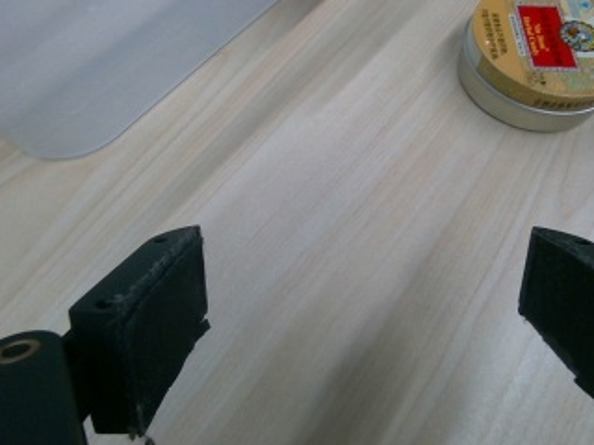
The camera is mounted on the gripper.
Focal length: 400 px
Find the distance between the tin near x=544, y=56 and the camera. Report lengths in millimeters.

Looks like 158 millimeters.

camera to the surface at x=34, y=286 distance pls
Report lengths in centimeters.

It's 15.6 centimeters away.

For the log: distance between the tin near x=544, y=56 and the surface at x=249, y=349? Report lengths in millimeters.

Somewhere around 165 millimeters.

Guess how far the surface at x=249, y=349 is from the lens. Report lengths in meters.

I'd say 0.142 meters.

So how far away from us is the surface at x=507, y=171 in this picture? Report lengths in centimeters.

I'd estimate 16.4 centimeters.

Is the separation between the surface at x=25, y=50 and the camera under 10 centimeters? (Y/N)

N.

